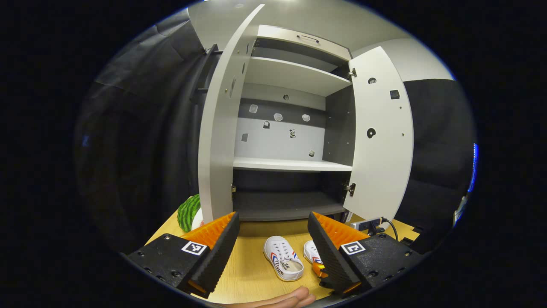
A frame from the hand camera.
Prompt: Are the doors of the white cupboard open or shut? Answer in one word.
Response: Open

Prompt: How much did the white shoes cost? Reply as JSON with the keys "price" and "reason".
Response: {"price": null, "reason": "The photo doesn't show what the shoes cost."}

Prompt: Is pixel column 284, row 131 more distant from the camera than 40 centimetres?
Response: Yes.

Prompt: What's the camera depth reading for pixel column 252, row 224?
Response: About 48.5 centimetres.

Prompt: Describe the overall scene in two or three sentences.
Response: A fisheye view shows a white cabinet with shelves standing on a light wooden surface, with dark material on either side. A pair of white shoes sits in front of it, between two black and orange gripper jaws. Something green is at the left, and part of a hand shows at the bottom edge.

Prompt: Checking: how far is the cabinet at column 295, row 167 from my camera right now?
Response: About 40.8 centimetres.

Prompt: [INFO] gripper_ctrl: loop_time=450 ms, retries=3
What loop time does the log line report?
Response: 450 ms

